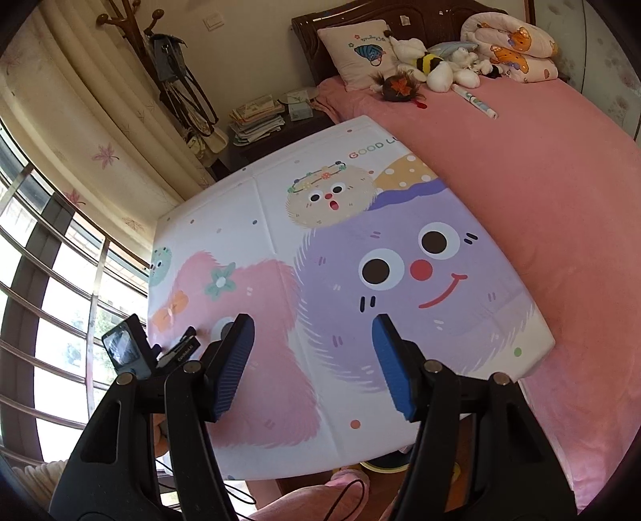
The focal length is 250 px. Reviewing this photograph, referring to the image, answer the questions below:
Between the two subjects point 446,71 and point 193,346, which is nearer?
point 193,346

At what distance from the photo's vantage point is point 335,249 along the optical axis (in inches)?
15.21

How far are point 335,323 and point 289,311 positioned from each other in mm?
71

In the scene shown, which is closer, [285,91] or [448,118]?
[448,118]

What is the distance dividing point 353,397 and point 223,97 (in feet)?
4.590

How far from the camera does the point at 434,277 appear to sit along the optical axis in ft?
1.055

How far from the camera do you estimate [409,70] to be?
0.835 metres

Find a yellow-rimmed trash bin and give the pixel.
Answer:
(380, 467)

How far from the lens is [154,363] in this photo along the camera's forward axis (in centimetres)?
24.5

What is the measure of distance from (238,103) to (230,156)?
1.109 feet

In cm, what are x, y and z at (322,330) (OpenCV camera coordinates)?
(0.3, 9.6, 32.9)

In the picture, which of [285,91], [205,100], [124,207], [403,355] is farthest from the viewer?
[285,91]

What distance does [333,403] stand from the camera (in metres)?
0.277

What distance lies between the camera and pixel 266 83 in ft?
3.510

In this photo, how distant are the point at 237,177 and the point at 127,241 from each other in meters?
0.350

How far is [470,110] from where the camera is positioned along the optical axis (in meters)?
0.696

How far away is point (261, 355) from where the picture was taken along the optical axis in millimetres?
332

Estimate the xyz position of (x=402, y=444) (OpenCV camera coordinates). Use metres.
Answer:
(0.102, 0.226, 0.227)
